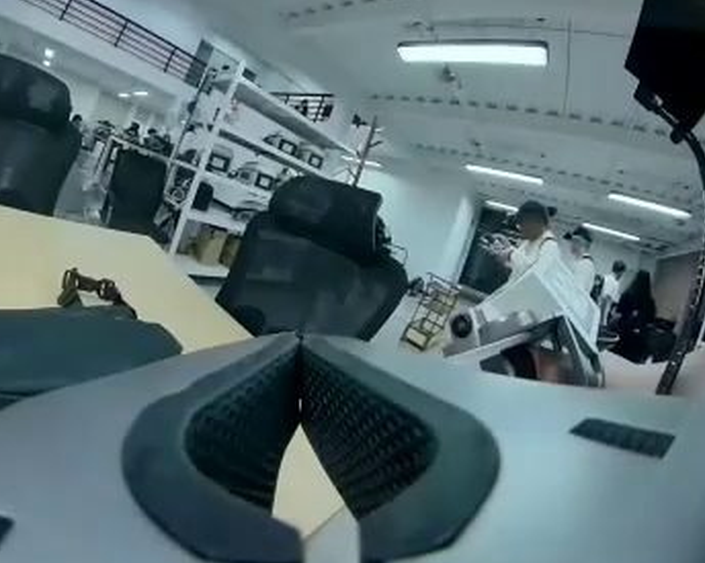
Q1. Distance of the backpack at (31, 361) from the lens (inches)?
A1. 8.3 inches

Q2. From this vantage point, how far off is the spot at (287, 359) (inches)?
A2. 4.1 inches

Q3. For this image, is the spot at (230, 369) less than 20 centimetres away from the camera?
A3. yes

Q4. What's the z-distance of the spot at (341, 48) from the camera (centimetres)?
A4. 274.0 centimetres

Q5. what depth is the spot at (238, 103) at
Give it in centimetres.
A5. 219.8 centimetres

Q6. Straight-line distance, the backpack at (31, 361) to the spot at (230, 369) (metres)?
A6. 0.297 metres

